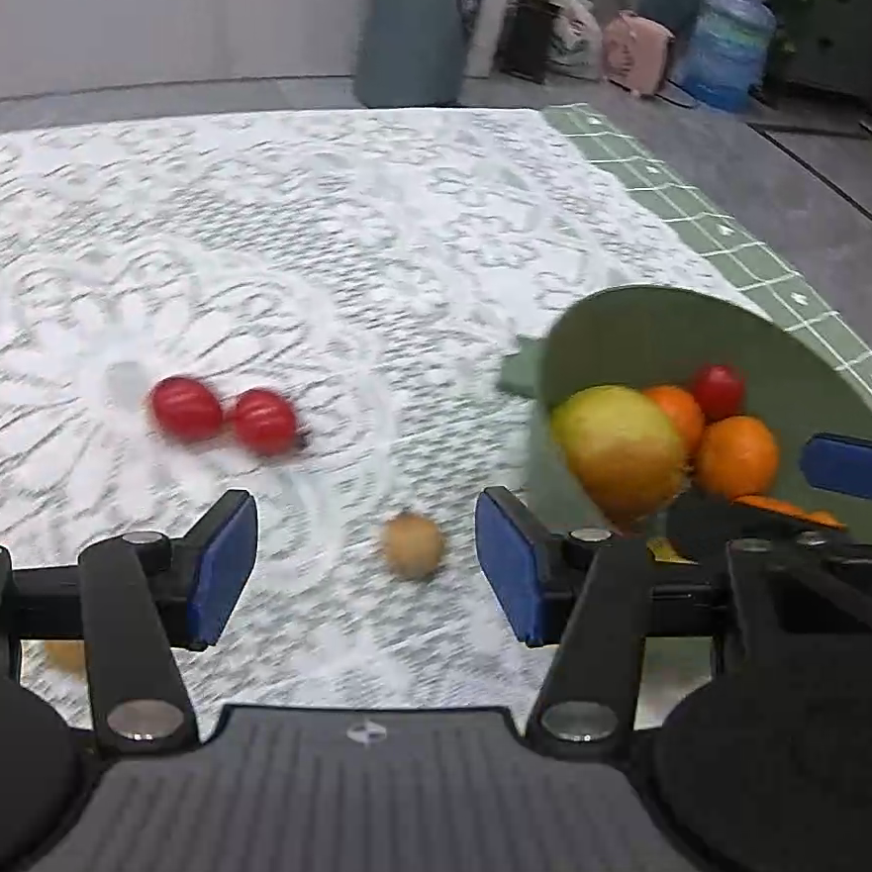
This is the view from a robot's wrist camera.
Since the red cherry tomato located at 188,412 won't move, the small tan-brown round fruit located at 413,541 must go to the left in the image to meet it.
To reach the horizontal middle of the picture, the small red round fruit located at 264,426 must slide right.
